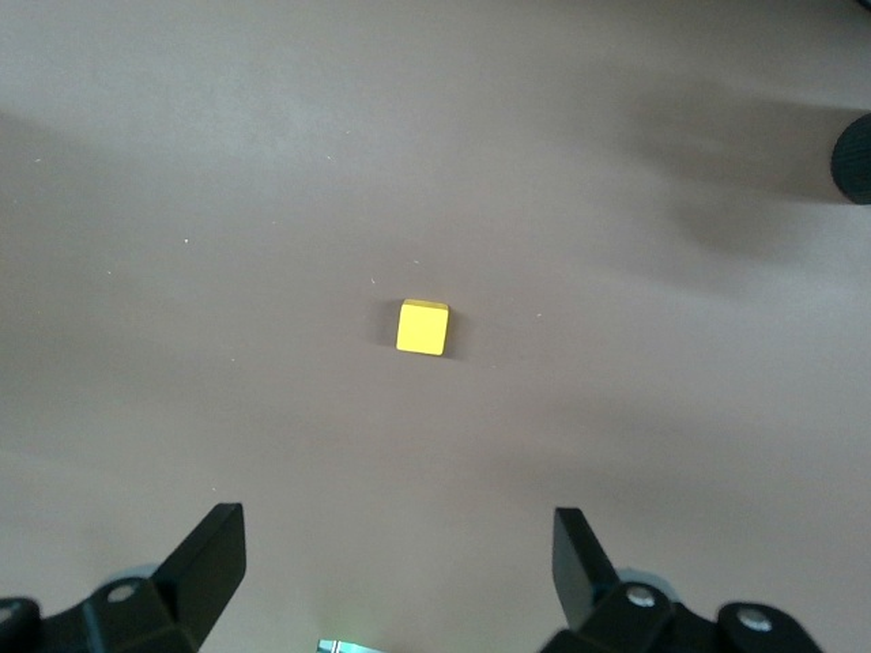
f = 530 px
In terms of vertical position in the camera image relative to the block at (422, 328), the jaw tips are further down.
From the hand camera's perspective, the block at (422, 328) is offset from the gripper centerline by 1.4 centimeters up.
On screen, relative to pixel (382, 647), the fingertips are higher.
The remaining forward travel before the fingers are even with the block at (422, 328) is 39.9 centimeters.
